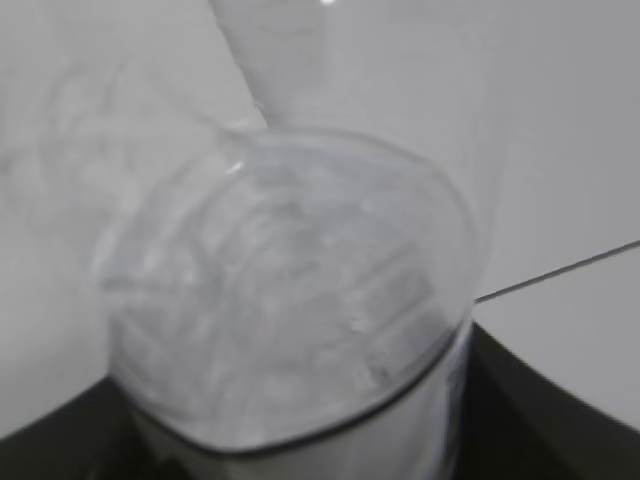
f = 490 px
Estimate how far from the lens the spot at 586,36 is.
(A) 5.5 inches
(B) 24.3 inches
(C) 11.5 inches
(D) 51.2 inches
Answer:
C
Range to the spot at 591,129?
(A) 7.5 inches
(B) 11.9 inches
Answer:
B
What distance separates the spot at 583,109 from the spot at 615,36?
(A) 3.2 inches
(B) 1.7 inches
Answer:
B
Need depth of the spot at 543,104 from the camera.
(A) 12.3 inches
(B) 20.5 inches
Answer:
A
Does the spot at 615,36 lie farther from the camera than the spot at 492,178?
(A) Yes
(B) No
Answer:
B
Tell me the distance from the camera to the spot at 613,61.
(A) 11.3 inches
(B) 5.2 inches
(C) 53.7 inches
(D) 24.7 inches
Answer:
A
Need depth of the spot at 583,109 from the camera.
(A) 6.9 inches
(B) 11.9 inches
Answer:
B
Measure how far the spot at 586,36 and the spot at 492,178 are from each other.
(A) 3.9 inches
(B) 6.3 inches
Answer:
A
